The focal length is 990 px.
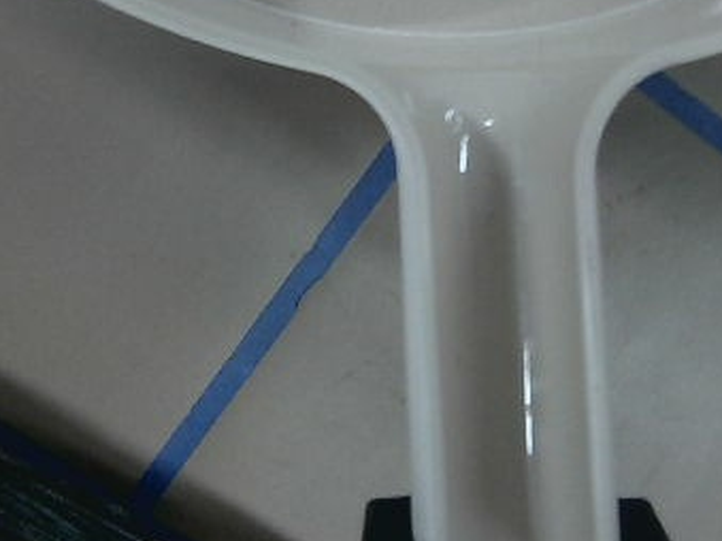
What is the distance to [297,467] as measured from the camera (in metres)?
0.369

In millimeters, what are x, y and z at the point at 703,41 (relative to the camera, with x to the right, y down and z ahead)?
(67, -44, 186)

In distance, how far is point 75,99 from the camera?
0.338 m

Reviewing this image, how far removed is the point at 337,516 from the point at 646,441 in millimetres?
118

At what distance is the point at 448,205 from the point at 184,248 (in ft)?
0.705

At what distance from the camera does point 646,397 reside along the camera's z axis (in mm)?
362

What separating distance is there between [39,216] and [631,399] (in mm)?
221

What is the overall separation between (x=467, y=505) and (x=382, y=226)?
0.214 meters

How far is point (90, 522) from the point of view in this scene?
346mm

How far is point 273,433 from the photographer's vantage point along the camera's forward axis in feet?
1.201

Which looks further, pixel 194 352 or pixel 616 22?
pixel 194 352

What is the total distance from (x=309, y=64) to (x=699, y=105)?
0.720 ft

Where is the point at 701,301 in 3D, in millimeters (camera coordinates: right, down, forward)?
(124, 11, 353)

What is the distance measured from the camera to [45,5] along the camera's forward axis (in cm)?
33.1

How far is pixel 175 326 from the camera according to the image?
1.171 ft

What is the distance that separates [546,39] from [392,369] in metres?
0.195

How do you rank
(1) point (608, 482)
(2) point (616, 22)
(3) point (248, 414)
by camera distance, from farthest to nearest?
1. (3) point (248, 414)
2. (2) point (616, 22)
3. (1) point (608, 482)

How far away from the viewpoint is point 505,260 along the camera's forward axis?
148 millimetres

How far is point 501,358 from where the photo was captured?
0.145 meters

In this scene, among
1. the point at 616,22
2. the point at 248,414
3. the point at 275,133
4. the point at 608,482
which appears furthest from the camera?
the point at 248,414

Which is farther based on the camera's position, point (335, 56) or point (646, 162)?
point (646, 162)

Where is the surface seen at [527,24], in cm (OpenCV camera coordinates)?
(3.6, -5.3, 21.0)

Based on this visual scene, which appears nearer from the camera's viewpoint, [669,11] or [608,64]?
[608,64]
